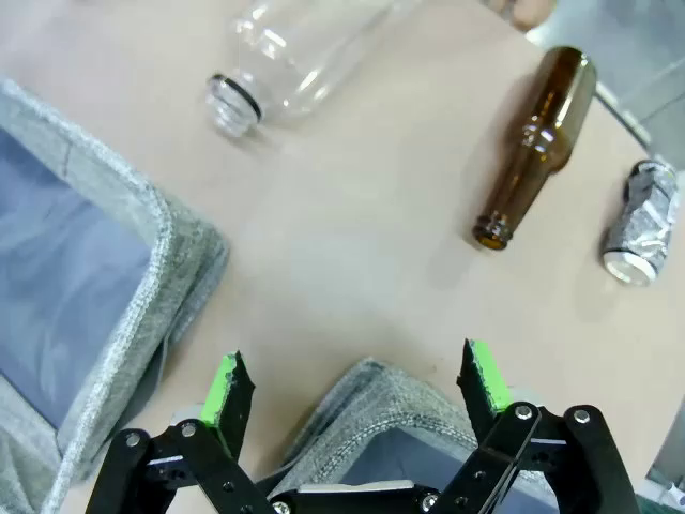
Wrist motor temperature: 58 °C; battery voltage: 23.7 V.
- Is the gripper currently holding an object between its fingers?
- No, the gripper is not holding anything between its fingers.
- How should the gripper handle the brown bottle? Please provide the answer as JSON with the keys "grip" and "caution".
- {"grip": "Close the fingers gently around the body of the bottle.", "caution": "Avoid dropping or striking it, as it may be breakable, and prevent it from rolling."}
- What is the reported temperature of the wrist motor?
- 58 °C
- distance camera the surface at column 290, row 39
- 26.8 centimeters
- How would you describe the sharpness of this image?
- The image is somewhat soft, with fine details lacking crispness.
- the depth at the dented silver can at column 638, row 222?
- 25.0 centimeters
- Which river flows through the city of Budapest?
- The Danube flows through Budapest.
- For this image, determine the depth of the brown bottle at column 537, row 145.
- 23.9 centimeters
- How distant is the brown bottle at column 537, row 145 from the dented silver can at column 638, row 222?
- 11.4 centimeters
